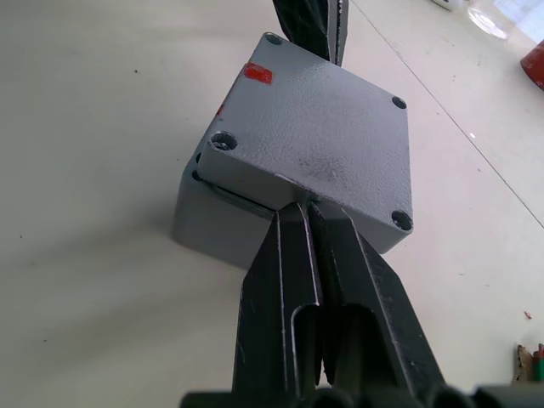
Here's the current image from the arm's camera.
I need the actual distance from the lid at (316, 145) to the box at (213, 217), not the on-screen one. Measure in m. 0.041 meters
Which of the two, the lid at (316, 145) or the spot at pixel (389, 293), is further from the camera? the lid at (316, 145)
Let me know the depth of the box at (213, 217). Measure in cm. 11.0 centimeters
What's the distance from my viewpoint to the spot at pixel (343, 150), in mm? 111 millimeters
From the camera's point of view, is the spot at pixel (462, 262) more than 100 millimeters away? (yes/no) yes
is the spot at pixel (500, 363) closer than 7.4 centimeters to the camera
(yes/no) no
